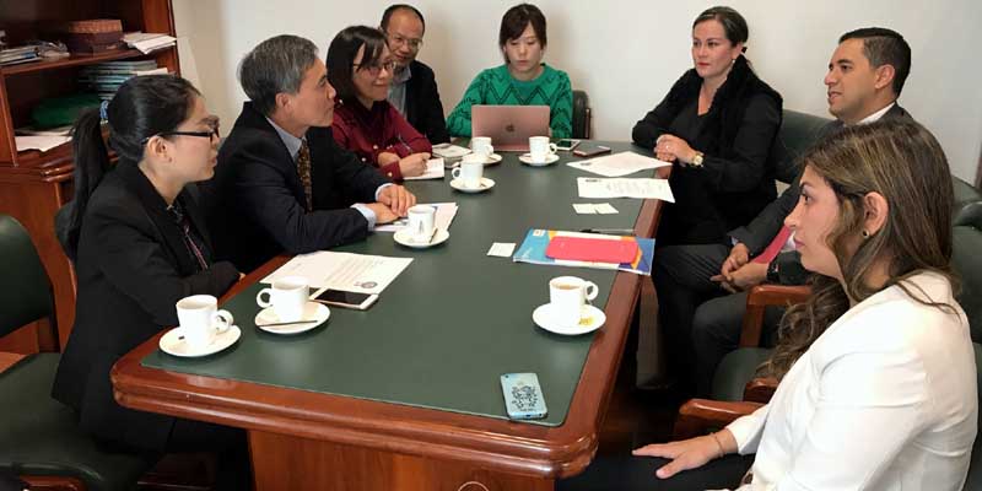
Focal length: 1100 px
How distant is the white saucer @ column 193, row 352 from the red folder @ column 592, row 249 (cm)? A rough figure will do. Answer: 99 centimetres
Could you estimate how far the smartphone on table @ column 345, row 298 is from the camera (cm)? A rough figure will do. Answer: 237 centimetres
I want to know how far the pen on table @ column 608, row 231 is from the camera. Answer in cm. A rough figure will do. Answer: 280 centimetres
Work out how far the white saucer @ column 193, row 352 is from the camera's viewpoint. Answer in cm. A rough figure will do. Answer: 213 centimetres
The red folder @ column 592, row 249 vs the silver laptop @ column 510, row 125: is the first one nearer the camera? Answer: yes
